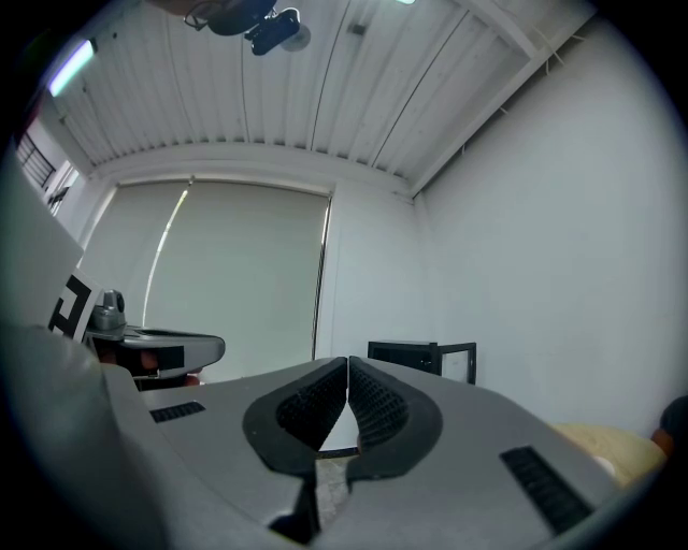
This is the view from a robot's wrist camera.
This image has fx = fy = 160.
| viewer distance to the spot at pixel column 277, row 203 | 1595mm |
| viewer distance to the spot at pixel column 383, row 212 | 1701mm |
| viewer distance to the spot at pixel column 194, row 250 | 1228mm |
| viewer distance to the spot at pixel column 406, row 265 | 1583mm |
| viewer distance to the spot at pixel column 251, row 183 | 1524mm |
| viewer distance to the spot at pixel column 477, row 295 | 1045mm |
